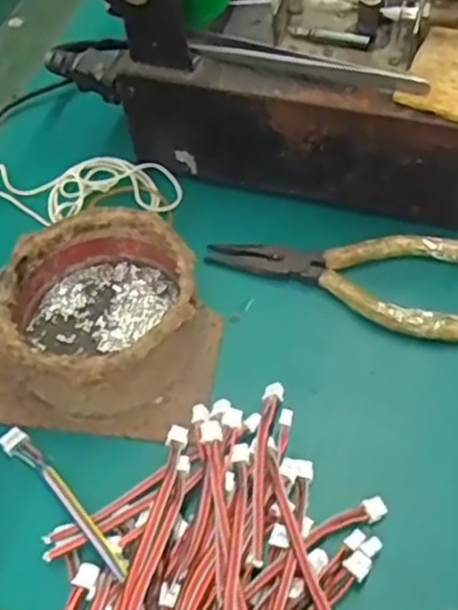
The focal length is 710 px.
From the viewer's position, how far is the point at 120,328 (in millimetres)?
323

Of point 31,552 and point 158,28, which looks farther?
point 158,28

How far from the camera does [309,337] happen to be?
1.068ft

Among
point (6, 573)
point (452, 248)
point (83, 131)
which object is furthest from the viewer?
point (83, 131)

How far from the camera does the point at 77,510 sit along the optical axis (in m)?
0.278

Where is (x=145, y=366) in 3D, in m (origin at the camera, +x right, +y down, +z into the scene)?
(-0.033, 0.024, 0.284)

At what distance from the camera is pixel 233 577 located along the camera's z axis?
25.3cm

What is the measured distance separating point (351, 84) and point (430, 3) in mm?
53

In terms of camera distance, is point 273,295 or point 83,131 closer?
point 273,295

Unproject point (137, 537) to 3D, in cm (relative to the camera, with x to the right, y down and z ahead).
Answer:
(-3.3, 8.4, 26.4)

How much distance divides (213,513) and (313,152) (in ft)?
0.553

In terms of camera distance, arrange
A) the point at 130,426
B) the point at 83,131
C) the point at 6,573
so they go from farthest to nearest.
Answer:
the point at 83,131 > the point at 130,426 > the point at 6,573

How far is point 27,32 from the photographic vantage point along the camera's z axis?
444 millimetres

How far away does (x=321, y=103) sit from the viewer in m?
0.308

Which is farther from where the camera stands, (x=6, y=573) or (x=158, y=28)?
(x=158, y=28)

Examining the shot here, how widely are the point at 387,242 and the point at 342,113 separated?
6.8 centimetres

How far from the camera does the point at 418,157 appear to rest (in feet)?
1.037

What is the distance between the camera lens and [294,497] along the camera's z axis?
0.920ft

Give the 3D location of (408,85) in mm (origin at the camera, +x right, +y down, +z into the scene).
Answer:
(78, -96, 299)

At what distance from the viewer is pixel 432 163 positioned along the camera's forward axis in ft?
1.038

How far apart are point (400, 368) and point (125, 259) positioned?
5.50 inches

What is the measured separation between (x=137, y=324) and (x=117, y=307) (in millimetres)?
15

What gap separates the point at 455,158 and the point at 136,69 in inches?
5.99
